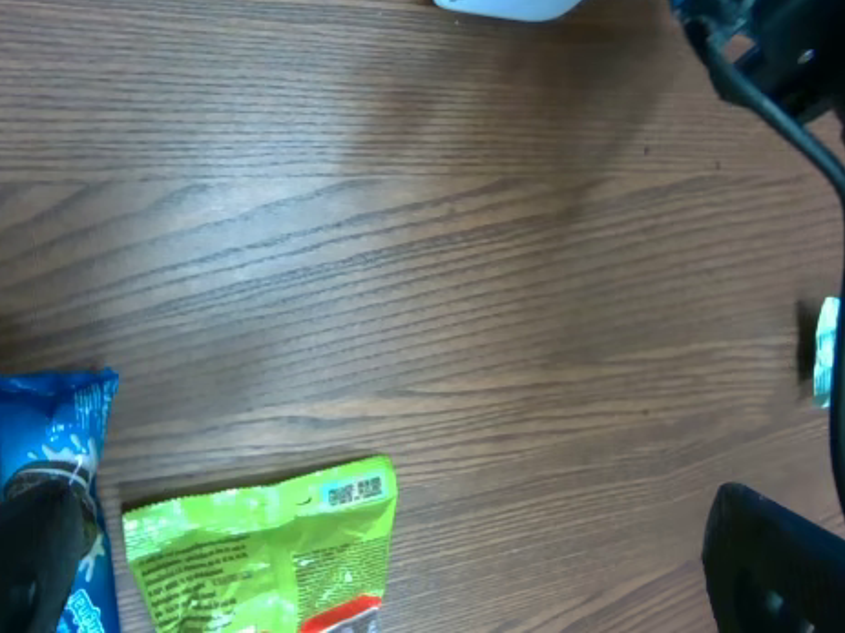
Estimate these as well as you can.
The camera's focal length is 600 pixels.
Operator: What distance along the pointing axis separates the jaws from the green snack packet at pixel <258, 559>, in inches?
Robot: approximately 5.6in
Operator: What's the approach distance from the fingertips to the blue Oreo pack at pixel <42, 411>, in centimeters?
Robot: approximately 13.3cm
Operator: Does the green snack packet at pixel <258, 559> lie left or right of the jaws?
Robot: left
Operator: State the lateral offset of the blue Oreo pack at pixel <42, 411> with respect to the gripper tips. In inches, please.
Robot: left by 5.7in
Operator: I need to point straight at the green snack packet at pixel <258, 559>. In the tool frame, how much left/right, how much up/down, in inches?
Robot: left by 2.5in, down by 6.9in
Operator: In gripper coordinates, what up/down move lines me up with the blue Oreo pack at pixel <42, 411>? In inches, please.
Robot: down by 3.0in
